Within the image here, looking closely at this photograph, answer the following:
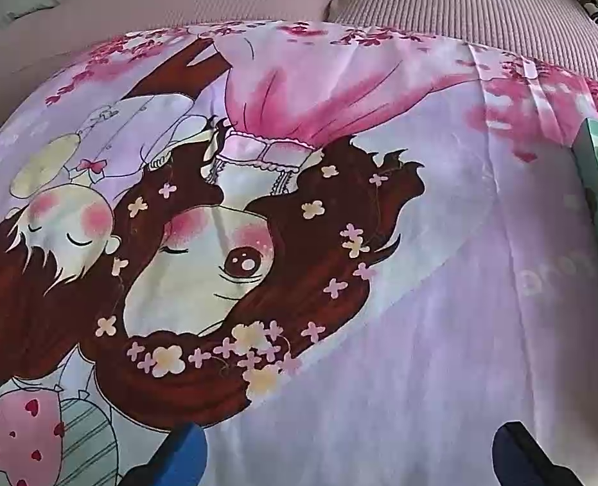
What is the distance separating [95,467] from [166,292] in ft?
0.313

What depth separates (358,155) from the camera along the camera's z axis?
0.241 m

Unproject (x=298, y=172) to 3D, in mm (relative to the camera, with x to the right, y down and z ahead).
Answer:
(-1, -43, 236)

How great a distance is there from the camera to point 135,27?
479mm

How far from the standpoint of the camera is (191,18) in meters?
0.459

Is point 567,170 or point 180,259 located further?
point 567,170

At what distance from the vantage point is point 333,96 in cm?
28.2

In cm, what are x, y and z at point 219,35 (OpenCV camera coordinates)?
(-8.7, -21.9, 36.7)

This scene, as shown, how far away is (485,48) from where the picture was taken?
34.1 centimetres

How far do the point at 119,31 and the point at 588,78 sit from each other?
1.990 ft

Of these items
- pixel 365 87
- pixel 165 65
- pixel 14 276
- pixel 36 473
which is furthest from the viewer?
pixel 165 65

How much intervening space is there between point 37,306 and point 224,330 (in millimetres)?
123

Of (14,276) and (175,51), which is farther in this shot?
(175,51)

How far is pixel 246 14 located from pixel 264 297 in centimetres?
42.1

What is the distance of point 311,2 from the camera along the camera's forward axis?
0.483 m

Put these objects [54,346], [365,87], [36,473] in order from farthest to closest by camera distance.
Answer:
1. [365,87]
2. [54,346]
3. [36,473]

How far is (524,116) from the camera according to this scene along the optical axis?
0.264 meters

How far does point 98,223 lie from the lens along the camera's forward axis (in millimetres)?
227

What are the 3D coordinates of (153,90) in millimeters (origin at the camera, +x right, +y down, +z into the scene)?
(-124, -132, 301)

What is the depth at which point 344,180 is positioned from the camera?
0.229m

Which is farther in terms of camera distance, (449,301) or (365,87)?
(365,87)

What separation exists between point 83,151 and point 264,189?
0.154 m

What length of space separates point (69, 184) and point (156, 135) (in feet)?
0.231
